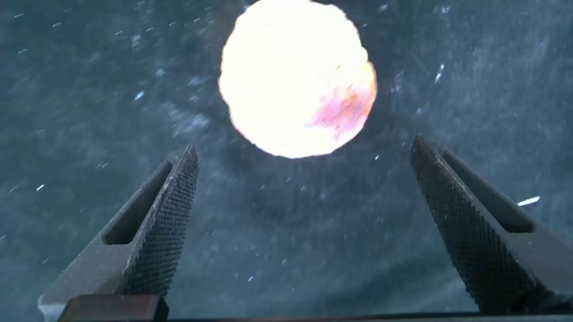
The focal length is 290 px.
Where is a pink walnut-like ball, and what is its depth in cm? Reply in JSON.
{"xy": [297, 80], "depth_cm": 11.8}
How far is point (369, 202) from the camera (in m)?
0.204
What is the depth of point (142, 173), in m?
0.170
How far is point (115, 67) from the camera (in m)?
0.147
